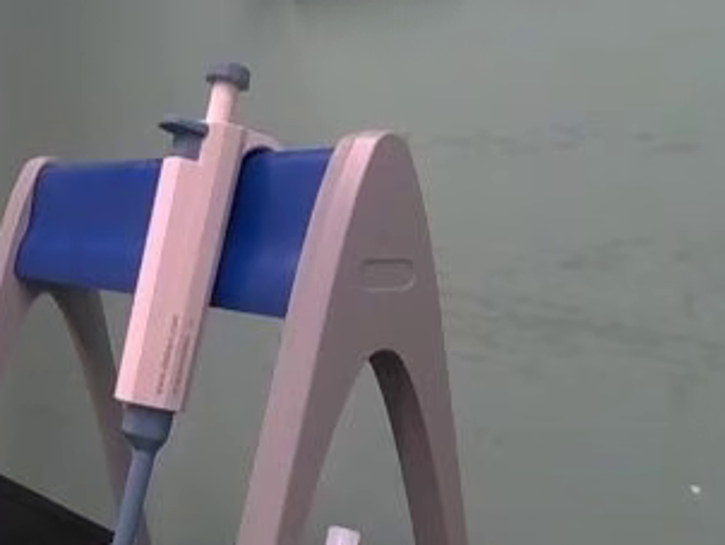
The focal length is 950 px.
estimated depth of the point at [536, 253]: 76 cm.
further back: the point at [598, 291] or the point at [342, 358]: The point at [598, 291].
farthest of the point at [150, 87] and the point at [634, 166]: The point at [150, 87].
